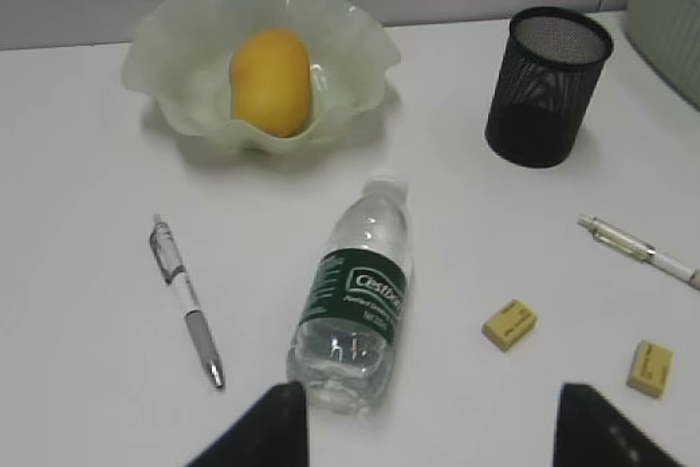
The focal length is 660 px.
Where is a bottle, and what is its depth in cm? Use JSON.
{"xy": [342, 345], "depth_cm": 36.0}
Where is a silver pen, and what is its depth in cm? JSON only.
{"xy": [610, 236], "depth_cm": 49.7}
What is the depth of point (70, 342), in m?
0.397
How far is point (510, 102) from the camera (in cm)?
52.2
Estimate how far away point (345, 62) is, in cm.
59.4
